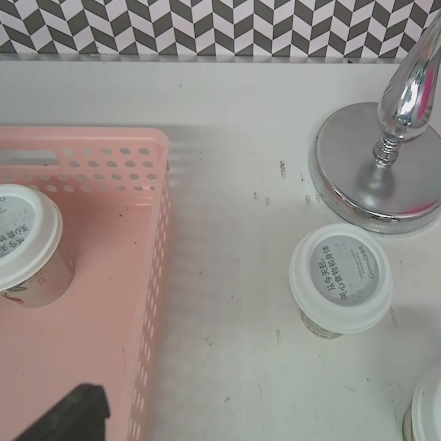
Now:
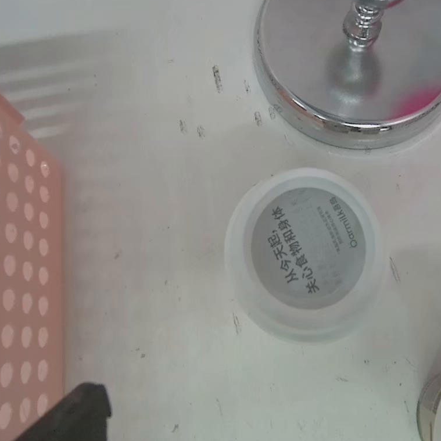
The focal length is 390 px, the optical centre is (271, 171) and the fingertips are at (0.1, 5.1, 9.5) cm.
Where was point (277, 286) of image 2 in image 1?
[322, 290]
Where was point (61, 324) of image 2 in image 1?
[160, 310]
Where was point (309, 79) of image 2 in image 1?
[346, 179]
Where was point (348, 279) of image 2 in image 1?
[366, 296]
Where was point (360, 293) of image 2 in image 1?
[373, 305]
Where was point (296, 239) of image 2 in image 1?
[336, 265]
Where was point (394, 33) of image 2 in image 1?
[407, 160]
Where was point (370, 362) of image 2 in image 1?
[371, 380]
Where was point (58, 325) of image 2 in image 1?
[160, 309]
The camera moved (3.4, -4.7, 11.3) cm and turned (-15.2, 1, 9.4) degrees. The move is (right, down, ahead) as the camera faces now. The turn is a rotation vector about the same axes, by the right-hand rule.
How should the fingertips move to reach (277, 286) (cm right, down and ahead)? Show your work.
Match in image 1: (322, 290)
Lens distortion: small
Without the rotation = (322, 290) rotated by (15.2, -1, -9.4) degrees = (323, 175)
Shift in y = 175 - 286 = -111 px
Pixels from centre = 175 - 171 = 4 px
Depth = (focal length · move down - pixels from centre · move ahead) / shift = (390 · (-4.7) - 4 · 11.3) / (-111) = (-1833 - 45.2) / (-111) = -1878.2 / (-111) = 16.9 cm
Right of the camera ≈ 0.3 cm
Down from the camera ≈ 4.7 cm
From the fingertips = (right, down, depth) - fingertips = (0.3, 4.7, 16.9) - (0.1, 5.1, 9.5) = (0.2, -0.4, 7.4) cm
Between the fingers? no
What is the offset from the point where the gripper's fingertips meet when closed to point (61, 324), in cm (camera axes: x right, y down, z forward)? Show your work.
Match in image 1: (160, 310)
Lens distortion: small
Without the rotation = (160, 310) rotated by (15.2, -1, -9.4) degrees = (174, 217)
Shift in x = 174 - 61 = 113 px
Pixels from centre = 174 - 271 = -97 px
Depth = (focal length · move right - pixels from centre · move ahead) / shift = (390 · 3.4 - (-97) · 11.3) / 113 = (1326 - (-1096.1)) / 113 = 2422.1 / 113 = 21.4 cm
Right of the camera ≈ -11.6 cm
Down from the camera ≈ 7.9 cm
From the fingertips = (right, down, depth) - fingertips = (-11.6, 7.9, 21.4) - (0.1, 5.1, 9.5) = (-11.7, 2.8, 11.9) cm
Between the fingers? no
